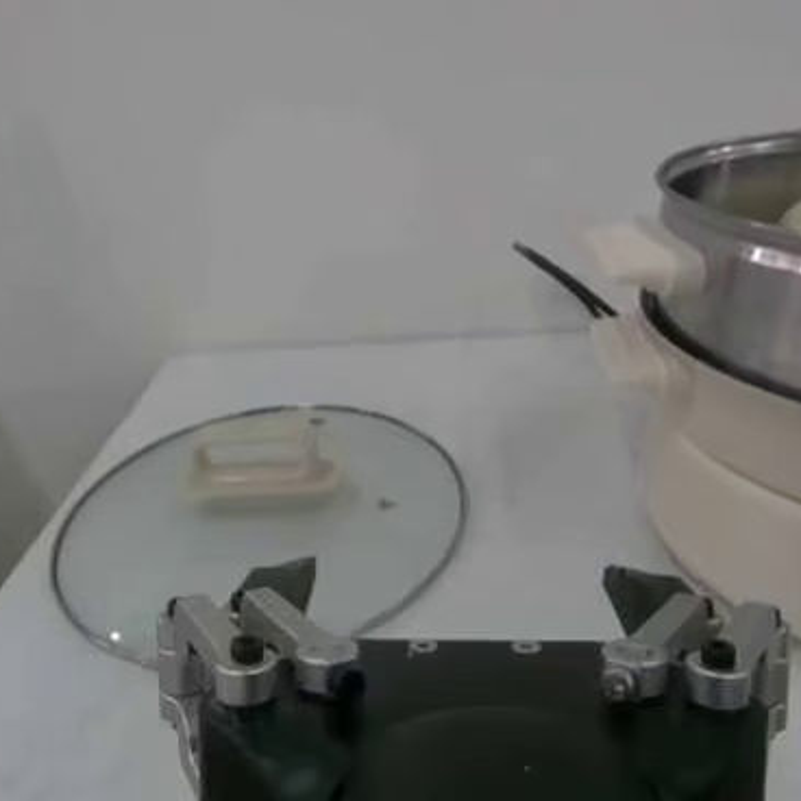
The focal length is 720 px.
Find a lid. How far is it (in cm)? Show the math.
Pixel: (277, 484)
Edge pixels: (53, 560), (464, 498)
Span in the image = √((464 - 53)² + (560 - 498)²) = 416 px
True span ≈ 27.8 cm
Distance = focal length · true span / span in the image = 720 · 27.8 / 416 = 48.1 cm
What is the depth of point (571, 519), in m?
0.483
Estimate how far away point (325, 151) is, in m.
0.644
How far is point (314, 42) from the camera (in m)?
0.600
